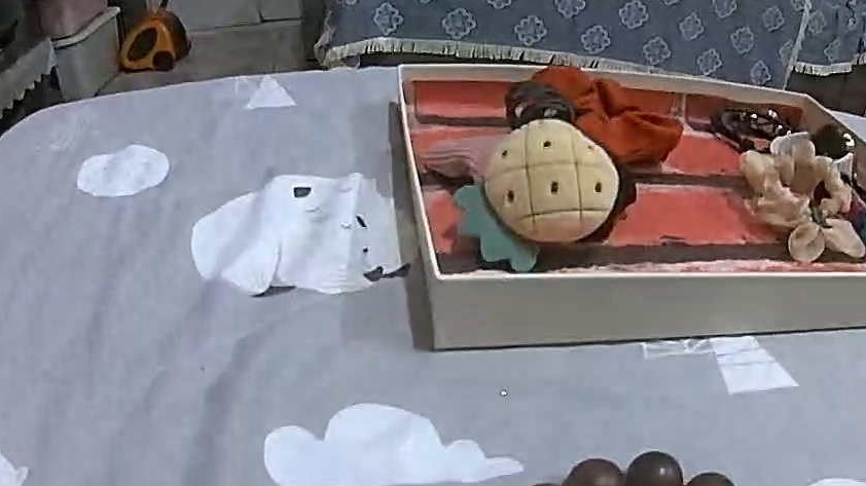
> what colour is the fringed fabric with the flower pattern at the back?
greyish blue with pale flowers
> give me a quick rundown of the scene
A shallow open box holding a plush item and some hair accessories sits on a table covered with a printed cloth. Some dark round shapes poke in at the bottom edge. Behind the table there's a patterned, fringed fabric and a few things on the floor.
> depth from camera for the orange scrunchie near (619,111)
36.7cm
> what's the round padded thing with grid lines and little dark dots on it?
It's a soft plush pineapple.
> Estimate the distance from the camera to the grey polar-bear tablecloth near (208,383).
22.8cm
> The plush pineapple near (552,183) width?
6.3cm
